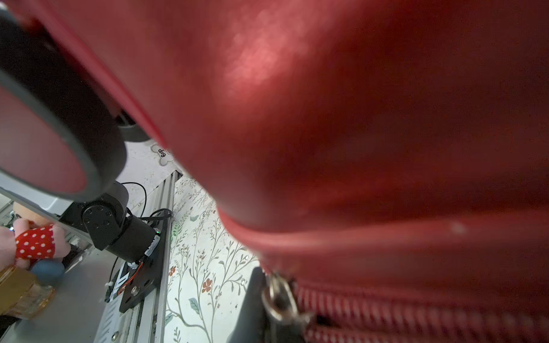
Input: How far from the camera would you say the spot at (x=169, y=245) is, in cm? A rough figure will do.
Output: around 36 centimetres
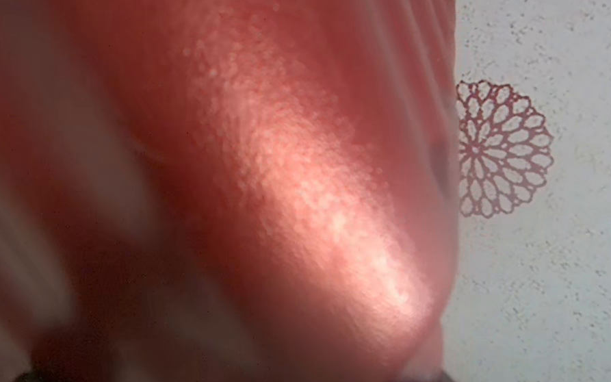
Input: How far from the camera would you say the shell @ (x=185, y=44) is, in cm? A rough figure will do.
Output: around 6 centimetres
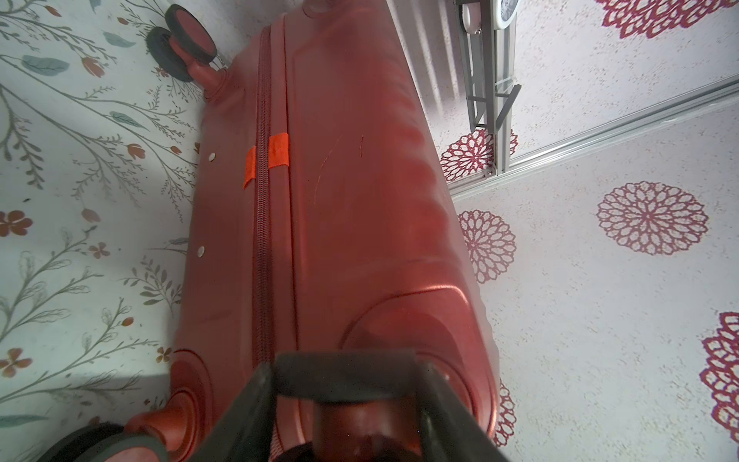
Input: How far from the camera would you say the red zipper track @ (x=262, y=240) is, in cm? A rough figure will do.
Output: around 18 centimetres
